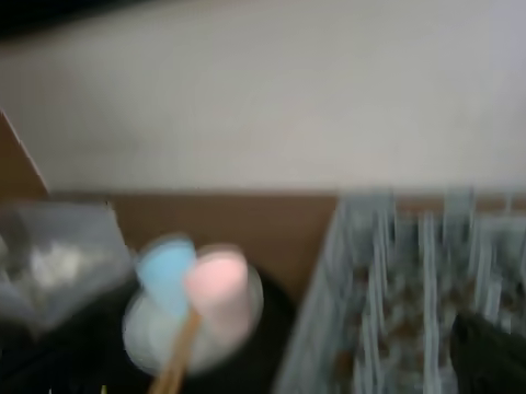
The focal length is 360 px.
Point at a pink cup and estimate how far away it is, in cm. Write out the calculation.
Location: (218, 275)
Endpoints: (214, 251), (221, 342)
Size in pixels = √((221 − 214)² + (342 − 251)²) = 91 px
Actual size ≈ 10.8 cm
Depth = focal length × actual size ÷ size in pixels = 360 × 10.8 ÷ 91 = 42.7 cm
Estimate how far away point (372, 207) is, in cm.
49.0
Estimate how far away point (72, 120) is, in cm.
84.9
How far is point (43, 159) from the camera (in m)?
0.965
